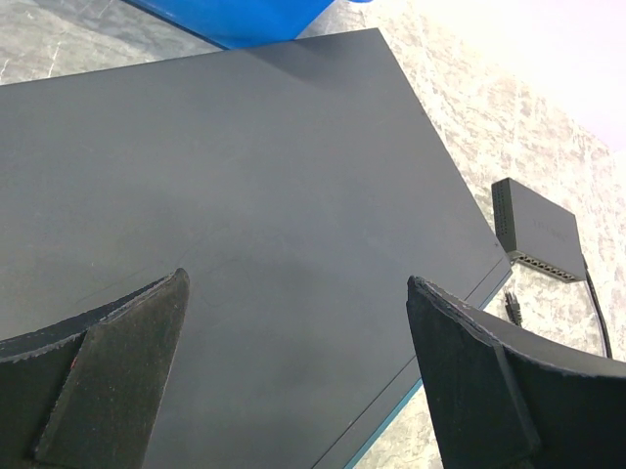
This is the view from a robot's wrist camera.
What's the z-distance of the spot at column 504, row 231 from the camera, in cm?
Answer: That's 46.4 centimeters.
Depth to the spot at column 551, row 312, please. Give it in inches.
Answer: Approximately 19.4 inches.
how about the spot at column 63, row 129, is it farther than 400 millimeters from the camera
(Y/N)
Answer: N
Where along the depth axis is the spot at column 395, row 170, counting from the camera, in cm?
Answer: Roughly 34.1 centimeters from the viewpoint.
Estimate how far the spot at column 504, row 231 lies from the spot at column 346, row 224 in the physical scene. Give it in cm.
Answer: Estimated: 26.9 centimeters.
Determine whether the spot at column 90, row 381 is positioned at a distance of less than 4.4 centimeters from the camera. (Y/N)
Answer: N
